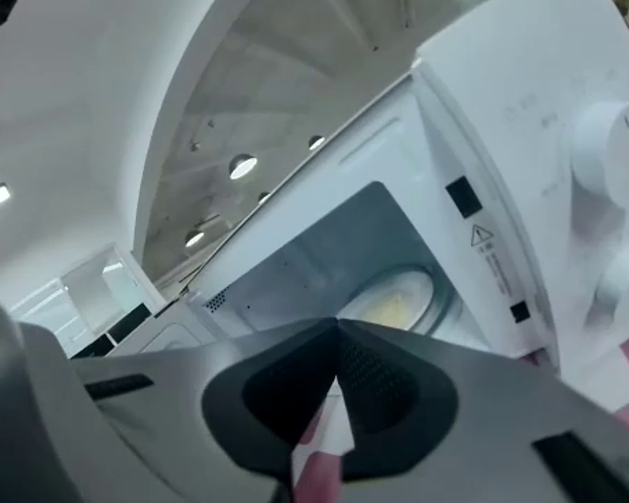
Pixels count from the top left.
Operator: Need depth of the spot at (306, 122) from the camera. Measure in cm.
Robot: About 438.0 centimeters.
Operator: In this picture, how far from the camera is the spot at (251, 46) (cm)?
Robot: It's 185.2 centimeters away.
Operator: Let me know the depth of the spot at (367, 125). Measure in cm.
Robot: Roughly 8.9 centimeters.
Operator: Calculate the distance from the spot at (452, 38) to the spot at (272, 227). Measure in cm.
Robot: 14.3 centimeters
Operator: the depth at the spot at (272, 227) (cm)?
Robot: It's 14.8 centimeters away.
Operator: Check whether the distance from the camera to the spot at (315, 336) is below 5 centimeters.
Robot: no
